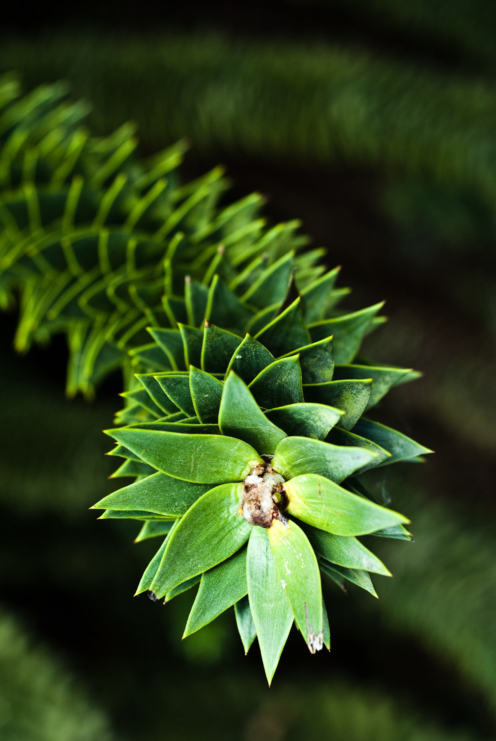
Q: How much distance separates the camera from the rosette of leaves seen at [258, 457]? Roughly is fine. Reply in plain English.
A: Roughly 0.15 m.
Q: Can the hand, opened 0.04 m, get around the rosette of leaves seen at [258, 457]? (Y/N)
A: N
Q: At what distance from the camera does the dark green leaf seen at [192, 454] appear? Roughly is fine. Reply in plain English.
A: It's about 0.14 m away.
